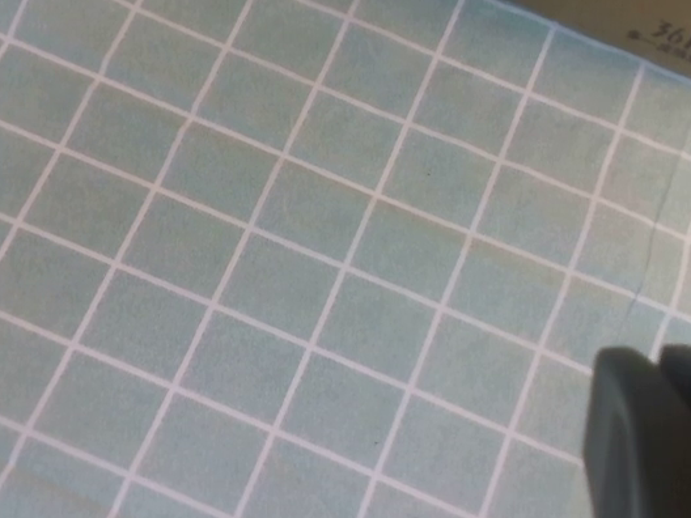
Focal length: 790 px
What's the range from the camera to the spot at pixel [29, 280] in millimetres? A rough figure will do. Approximately 360 mm
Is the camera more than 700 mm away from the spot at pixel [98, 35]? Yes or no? No
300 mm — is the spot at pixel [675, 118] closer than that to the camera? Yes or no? No
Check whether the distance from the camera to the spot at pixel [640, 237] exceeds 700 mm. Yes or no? No
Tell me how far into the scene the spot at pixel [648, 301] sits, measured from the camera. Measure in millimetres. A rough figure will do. Approximately 372 mm
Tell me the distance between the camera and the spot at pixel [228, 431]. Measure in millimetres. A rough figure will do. Approximately 347 mm
